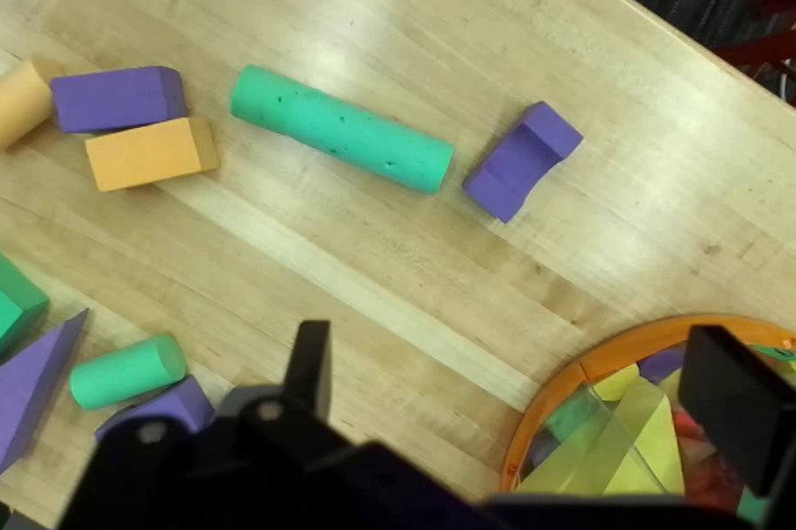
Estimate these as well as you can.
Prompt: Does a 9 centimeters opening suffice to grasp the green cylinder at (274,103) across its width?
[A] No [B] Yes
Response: [B]

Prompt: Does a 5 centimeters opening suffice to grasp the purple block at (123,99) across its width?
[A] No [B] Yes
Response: [B]

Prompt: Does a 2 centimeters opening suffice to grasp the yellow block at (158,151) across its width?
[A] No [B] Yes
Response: [A]

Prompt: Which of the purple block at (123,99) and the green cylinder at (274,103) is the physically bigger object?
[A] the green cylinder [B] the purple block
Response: [A]

